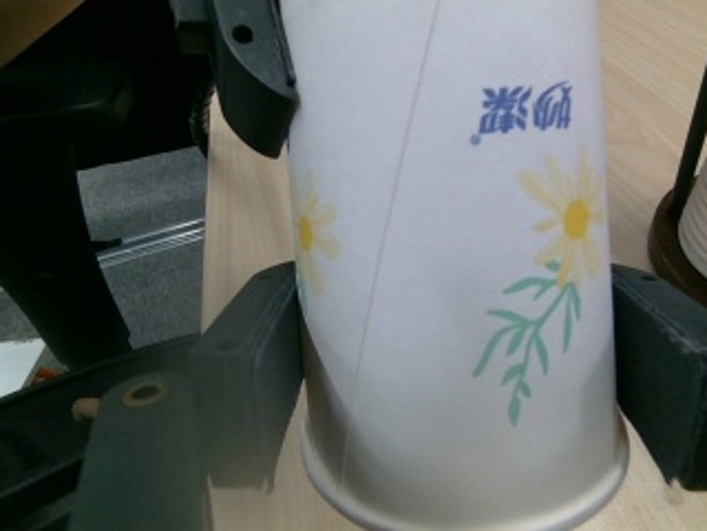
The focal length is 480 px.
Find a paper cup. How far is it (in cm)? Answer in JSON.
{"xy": [465, 436], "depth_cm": 6.2}
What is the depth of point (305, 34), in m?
0.061
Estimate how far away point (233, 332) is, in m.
0.068
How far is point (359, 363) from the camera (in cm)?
6.5
